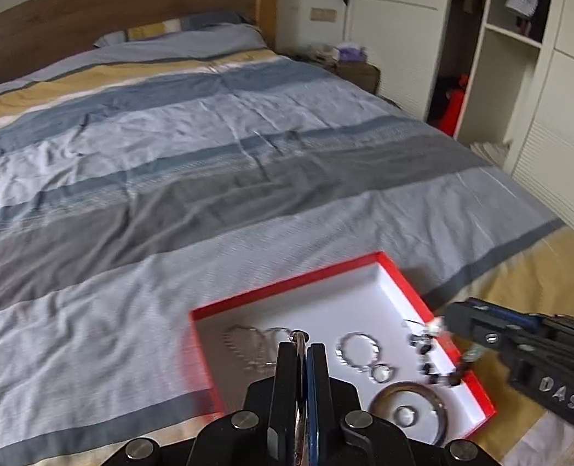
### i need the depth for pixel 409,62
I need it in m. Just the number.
1.482

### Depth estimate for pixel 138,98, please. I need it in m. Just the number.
0.870

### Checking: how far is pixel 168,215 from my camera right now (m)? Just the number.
0.445

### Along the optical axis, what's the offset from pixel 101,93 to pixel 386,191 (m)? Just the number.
-0.439

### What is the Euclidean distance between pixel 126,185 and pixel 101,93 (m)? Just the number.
0.685

